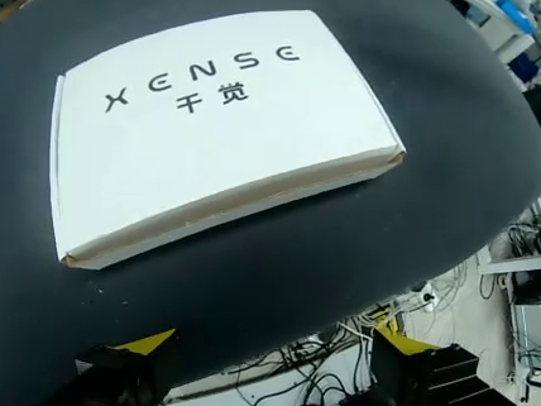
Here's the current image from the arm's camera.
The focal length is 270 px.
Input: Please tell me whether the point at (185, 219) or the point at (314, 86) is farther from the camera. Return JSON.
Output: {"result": "point at (314, 86)"}
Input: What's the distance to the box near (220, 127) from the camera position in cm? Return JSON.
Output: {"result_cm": 12.9}
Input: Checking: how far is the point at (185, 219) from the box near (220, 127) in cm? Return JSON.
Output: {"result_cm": 4.9}
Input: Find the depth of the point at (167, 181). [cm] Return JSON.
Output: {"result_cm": 11.6}
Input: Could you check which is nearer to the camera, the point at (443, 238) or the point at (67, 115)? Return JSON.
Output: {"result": "point at (67, 115)"}
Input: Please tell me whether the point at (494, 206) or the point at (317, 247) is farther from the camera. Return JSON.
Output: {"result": "point at (494, 206)"}
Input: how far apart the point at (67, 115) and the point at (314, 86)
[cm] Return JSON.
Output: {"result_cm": 14.9}
